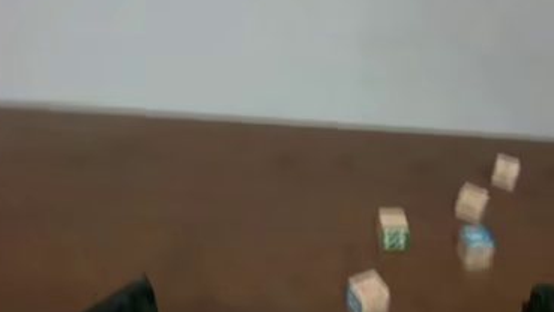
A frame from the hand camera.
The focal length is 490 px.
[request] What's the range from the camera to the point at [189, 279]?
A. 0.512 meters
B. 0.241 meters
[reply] A.
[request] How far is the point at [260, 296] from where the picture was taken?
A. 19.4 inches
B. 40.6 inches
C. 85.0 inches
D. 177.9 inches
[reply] A.
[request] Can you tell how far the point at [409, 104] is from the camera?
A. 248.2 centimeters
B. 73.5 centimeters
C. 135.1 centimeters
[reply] B.
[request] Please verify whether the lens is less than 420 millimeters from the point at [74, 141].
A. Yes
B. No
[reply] B.
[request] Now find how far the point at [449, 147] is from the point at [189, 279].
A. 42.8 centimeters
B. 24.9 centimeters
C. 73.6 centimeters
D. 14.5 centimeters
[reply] A.
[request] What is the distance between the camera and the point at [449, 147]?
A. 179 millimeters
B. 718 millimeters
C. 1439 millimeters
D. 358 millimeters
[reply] B.
